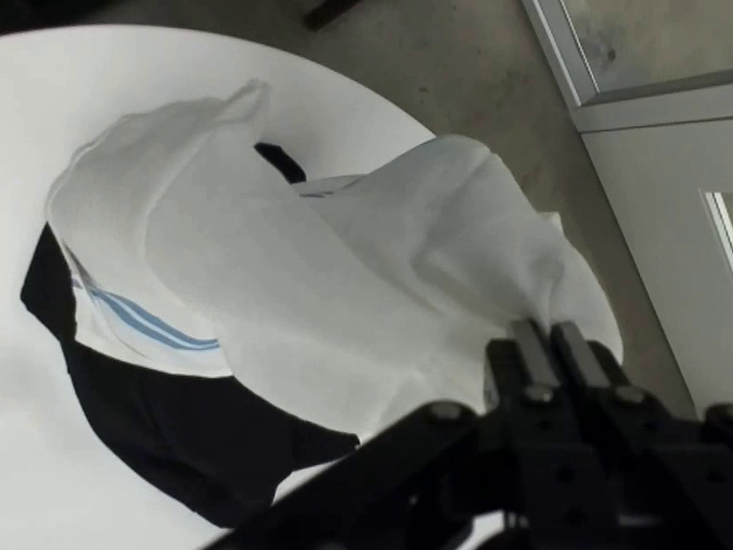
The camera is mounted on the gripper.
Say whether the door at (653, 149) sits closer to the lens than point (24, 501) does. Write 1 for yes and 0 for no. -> 0
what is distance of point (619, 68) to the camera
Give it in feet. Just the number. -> 5.1
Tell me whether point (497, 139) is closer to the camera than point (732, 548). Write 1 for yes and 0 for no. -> 0
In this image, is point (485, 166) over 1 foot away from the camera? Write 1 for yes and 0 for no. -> 0
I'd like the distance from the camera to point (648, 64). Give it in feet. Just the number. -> 5.2
